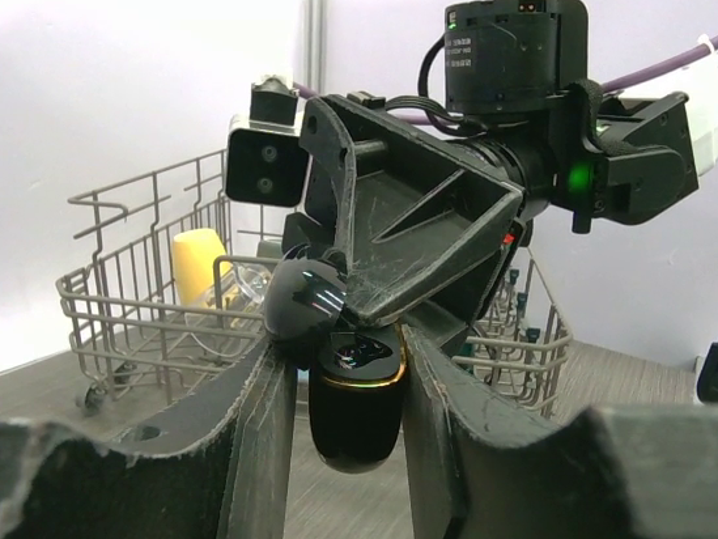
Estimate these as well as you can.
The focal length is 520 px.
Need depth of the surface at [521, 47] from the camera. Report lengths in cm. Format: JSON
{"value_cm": 24.3}

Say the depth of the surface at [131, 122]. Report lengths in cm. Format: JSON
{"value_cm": 72.6}

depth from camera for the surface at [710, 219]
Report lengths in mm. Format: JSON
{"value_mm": 694}

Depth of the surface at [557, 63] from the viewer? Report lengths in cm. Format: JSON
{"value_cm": 25.3}

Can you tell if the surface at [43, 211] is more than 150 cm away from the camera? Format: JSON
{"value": false}

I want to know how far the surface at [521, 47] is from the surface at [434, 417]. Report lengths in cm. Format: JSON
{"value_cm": 21.6}

